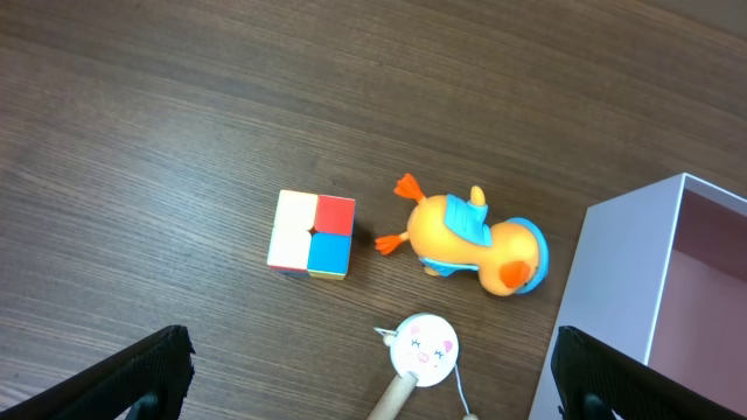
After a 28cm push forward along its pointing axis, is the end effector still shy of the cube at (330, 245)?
No
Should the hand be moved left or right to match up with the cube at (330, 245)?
Left
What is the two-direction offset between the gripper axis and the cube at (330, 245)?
Left: 2.6cm / down: 5.2cm
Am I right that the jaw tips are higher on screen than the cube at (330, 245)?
No
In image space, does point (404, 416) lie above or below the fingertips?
Below
